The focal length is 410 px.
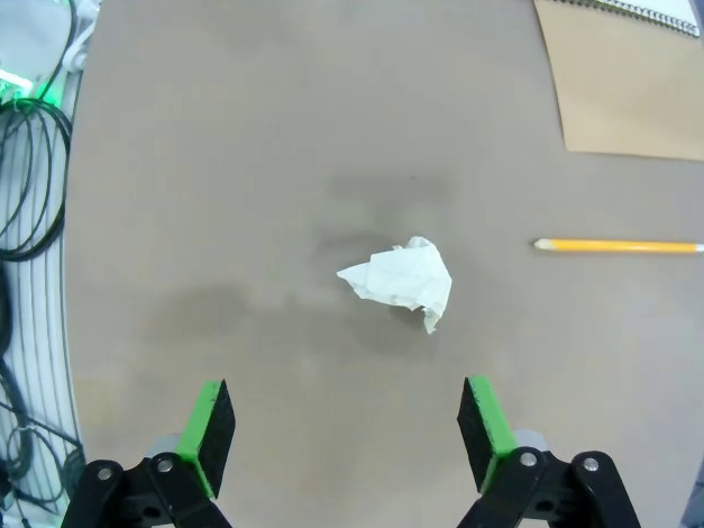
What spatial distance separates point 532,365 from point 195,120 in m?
0.299

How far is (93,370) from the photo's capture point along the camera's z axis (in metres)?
0.274

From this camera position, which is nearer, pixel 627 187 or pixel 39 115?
pixel 627 187

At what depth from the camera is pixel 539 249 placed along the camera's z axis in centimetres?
26.5

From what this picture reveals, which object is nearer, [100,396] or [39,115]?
[100,396]

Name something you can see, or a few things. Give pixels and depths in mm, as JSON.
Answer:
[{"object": "desk", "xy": [219, 163], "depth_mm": 268}]

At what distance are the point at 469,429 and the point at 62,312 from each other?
50.0 centimetres

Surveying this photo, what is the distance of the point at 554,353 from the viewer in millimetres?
266

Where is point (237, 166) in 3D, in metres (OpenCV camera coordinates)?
(-0.078, -0.067, 0.268)

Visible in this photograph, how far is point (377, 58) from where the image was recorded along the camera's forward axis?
264mm

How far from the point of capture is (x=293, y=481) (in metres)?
0.273

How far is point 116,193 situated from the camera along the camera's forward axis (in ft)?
0.886

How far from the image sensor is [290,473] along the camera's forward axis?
0.272 metres

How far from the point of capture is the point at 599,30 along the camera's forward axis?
0.257 m

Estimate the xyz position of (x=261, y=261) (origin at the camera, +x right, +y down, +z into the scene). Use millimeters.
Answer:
(-61, -2, 269)

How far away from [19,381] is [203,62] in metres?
0.507

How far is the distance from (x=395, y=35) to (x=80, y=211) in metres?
0.275
